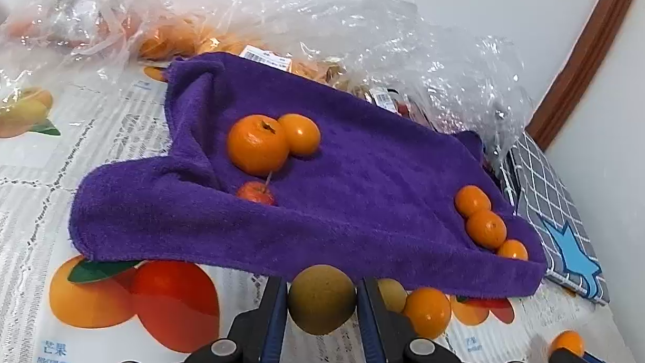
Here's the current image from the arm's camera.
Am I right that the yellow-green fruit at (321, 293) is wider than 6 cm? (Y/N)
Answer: N
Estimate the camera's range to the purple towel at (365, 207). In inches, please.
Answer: 10.0 in.
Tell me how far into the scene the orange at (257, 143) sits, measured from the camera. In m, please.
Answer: 0.201 m.
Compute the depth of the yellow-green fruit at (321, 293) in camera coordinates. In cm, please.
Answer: Approximately 11.5 cm.
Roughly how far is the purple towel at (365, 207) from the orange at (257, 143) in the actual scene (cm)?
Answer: About 10.1 cm, straight-line.
